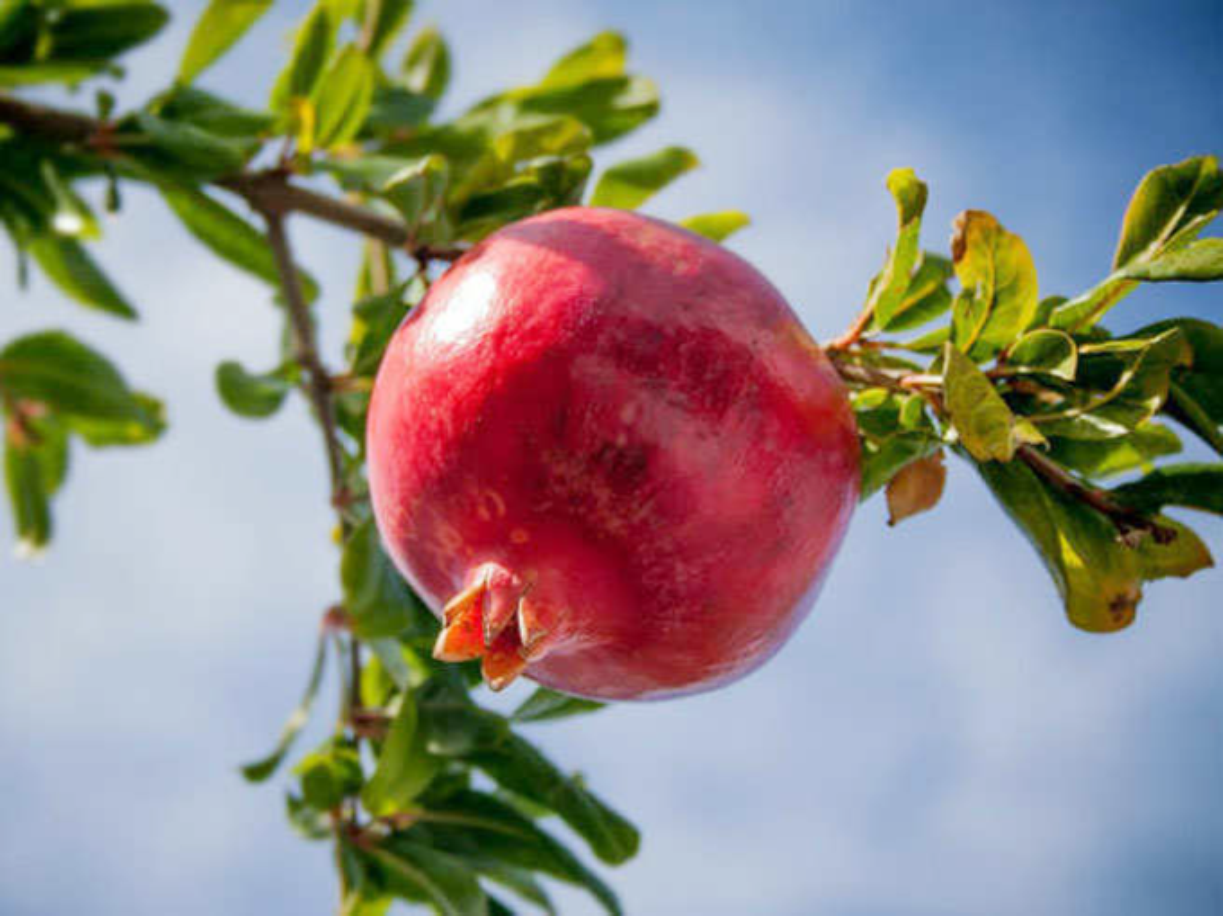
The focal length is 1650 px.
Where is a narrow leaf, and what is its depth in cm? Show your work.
Pixel: (901, 247)
Edges: (885, 328), (912, 170)
Span in pixels = sqrt((912 - 885)^2 + (328 - 170)^2) = 160 px
Physical span ≈ 3.2 cm
Distance from the camera = focal length * physical span / span in pixels = 1650 * 3.2 / 160 = 33.0 cm
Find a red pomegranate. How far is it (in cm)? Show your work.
Pixel: (610, 459)
Edges: (455, 265), (765, 657)
Span in pixels = sqrt((765 - 455)^2 + (657 - 265)^2) = 500 px
Physical span ≈ 8.8 cm
Distance from the camera = focal length * physical span / span in pixels = 1650 * 8.8 / 500 = 29.0 cm
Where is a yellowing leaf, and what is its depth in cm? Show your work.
Pixel: (993, 279)
Edges: (981, 211), (1006, 344)
Span in pixels = sqrt((1006 - 981)^2 + (344 - 211)^2) = 135 px
Physical span ≈ 2.6 cm
Distance from the camera = focal length * physical span / span in pixels = 1650 * 2.6 / 135 = 31.8 cm
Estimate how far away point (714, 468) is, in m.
0.285
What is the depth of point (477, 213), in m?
0.402
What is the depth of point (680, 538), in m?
0.284
